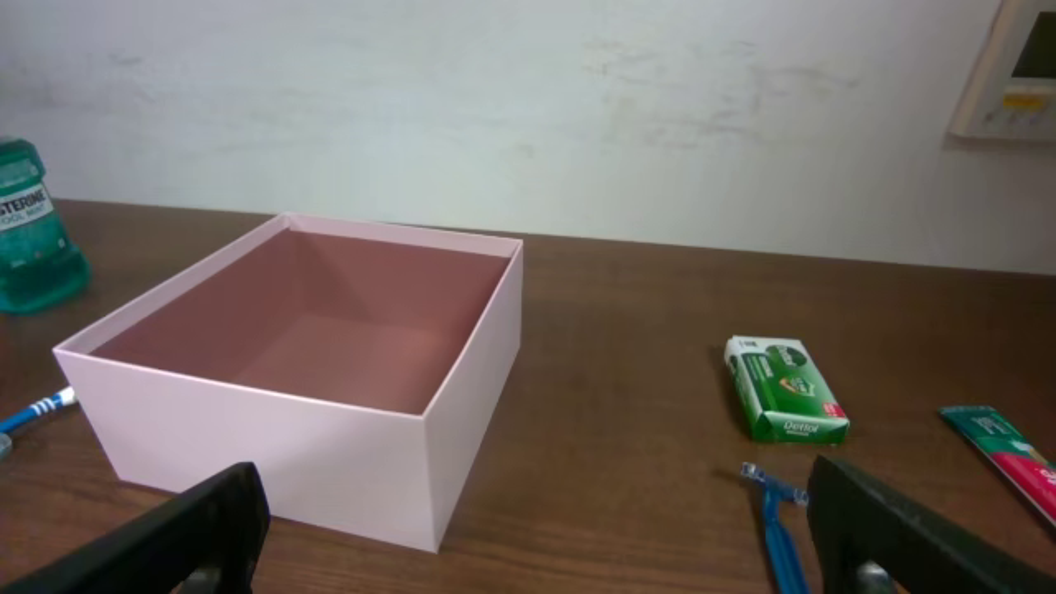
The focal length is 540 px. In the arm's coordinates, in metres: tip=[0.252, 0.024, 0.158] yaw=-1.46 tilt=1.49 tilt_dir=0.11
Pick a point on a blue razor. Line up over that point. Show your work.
Blue razor: at (776, 532)
Spot straight below the gripper: below the picture
Offset right in the picture ≈ 0.139 m
Offset up in the picture ≈ 0.118 m
Picture right, in the arm's axes = (cos(yaw), sin(yaw)) = (cos(-1.46), sin(-1.46)) = (0.111, -0.994)
Picture up, in the arm's axes = (-sin(yaw), cos(yaw)) = (0.994, 0.111)
Move = offset right × picture right + offset up × picture up = 0.139 × (0.111, -0.994) + 0.118 × (0.994, 0.111) = (0.133, -0.125) m
Target = tip + move = (0.252, 0.024) + (0.133, -0.125) = (0.385, -0.101) m
Distance to move = √(0.133² + (-0.125)²) = 0.183 m
Lined up to begin with (within 0.02 m)? 0.183 ≥ 0.02, so no
